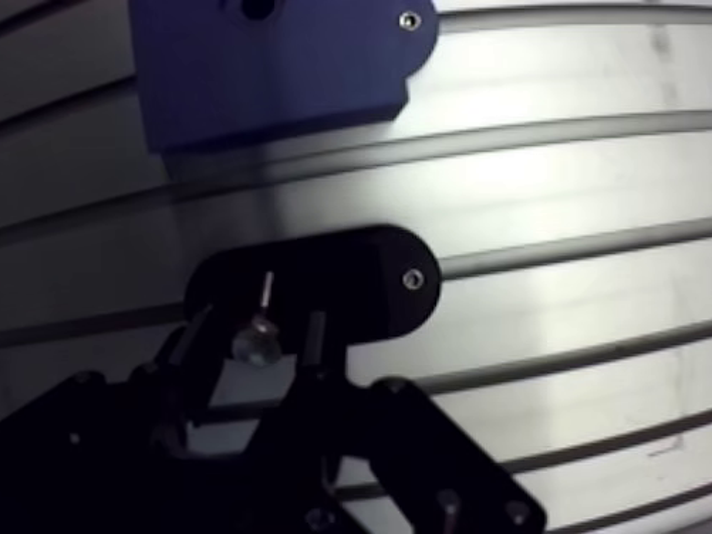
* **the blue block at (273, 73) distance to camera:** 139 mm.
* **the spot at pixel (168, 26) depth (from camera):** 137 mm.
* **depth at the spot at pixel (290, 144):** 214 mm.
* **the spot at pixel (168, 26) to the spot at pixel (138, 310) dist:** 138 mm.
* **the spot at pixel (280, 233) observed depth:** 219 mm.
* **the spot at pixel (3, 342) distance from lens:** 235 mm.
